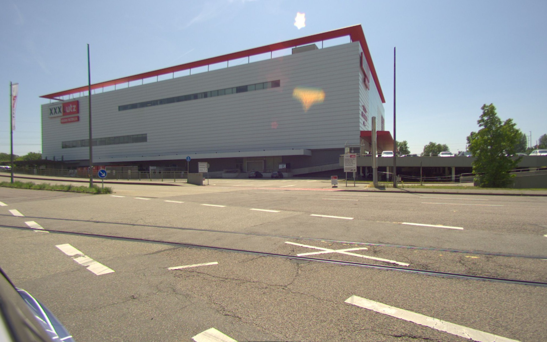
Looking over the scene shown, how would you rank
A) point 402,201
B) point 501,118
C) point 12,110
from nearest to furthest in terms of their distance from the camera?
1. point 402,201
2. point 501,118
3. point 12,110

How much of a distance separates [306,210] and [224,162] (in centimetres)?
6514

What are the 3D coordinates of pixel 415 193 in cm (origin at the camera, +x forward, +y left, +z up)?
(1743, -897, -141)

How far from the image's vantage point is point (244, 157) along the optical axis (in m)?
70.9

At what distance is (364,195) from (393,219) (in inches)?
333

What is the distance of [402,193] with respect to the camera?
58.8 feet

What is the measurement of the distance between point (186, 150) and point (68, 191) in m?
56.9

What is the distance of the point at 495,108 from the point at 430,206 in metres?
18.4

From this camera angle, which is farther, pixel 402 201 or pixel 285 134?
pixel 285 134

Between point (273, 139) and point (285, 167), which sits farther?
point (273, 139)

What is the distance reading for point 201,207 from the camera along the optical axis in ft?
38.2

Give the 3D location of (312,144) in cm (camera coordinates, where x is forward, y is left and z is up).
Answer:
(6294, -949, 551)

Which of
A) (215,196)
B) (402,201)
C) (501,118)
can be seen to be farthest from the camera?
(501,118)

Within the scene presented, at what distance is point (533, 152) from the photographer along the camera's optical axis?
3554 centimetres

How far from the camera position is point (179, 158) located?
73374mm

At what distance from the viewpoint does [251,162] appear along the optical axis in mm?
69597

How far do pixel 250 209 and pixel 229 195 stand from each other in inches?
256

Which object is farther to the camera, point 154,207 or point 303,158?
point 303,158

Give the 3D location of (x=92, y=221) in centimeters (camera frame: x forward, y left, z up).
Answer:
(893, 555, -157)

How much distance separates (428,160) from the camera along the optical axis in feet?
121

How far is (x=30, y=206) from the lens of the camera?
45.7 feet

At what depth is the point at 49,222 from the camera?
8893mm

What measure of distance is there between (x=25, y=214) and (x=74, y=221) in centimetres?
416
